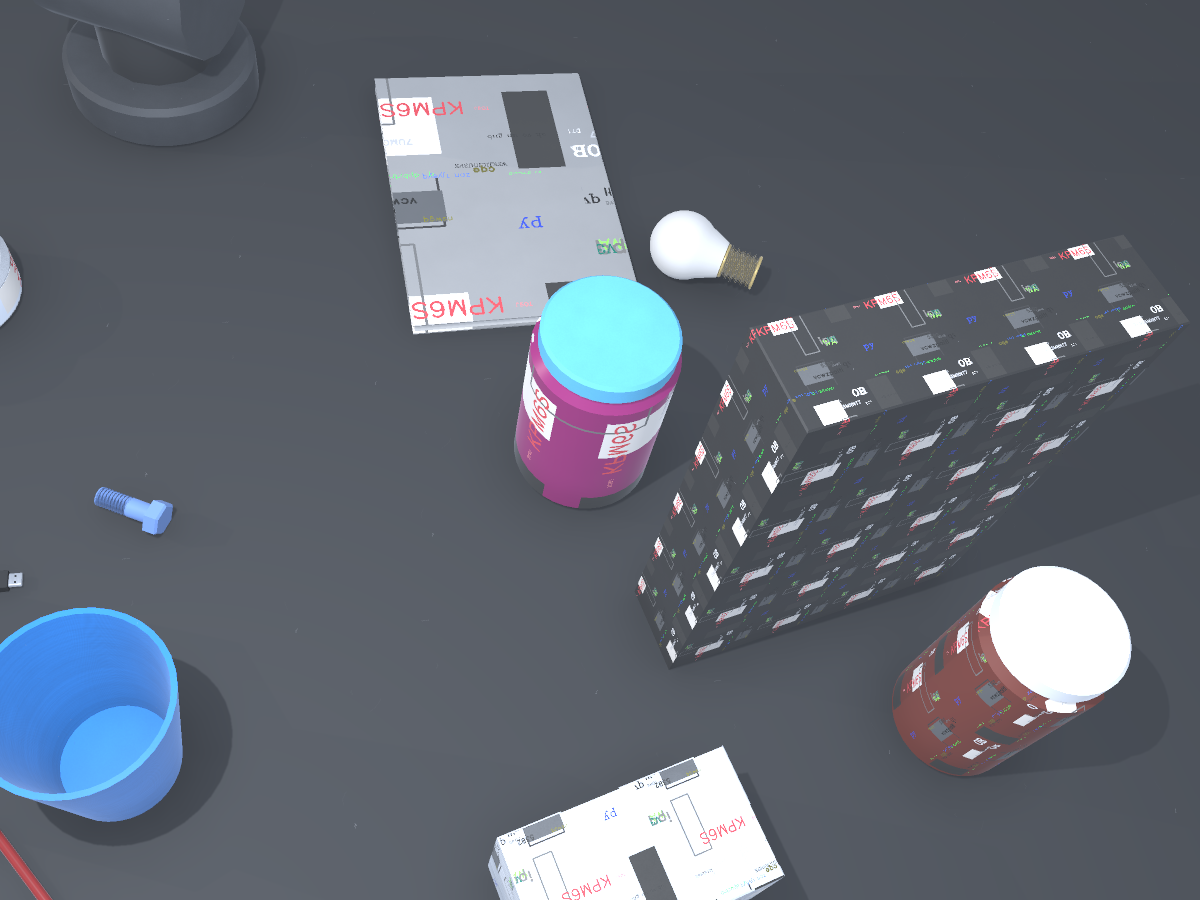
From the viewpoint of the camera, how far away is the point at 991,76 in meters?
1.007

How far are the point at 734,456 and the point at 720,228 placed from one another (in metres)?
0.393

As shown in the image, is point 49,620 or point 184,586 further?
point 184,586

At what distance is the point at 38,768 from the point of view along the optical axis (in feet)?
1.862

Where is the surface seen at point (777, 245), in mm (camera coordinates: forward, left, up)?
(866, -135, 156)

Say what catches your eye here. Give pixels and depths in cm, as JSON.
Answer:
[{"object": "jar", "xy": [1011, 671], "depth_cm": 56.2}, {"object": "cup", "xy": [89, 714], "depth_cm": 61.0}]

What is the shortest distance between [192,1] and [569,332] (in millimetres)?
355

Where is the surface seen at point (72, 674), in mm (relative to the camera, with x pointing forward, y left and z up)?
(577, 268, -114)

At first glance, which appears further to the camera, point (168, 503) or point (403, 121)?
point (403, 121)

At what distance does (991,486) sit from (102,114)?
64.7 centimetres

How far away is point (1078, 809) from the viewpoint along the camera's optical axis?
2.206 feet

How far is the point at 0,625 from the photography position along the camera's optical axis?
63.3 cm

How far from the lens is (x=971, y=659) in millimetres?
586

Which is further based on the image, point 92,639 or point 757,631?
point 757,631

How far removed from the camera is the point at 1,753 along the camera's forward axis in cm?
52.9

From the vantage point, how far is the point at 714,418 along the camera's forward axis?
0.524 meters

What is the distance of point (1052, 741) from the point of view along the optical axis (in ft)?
2.271

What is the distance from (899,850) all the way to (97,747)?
44.4 cm
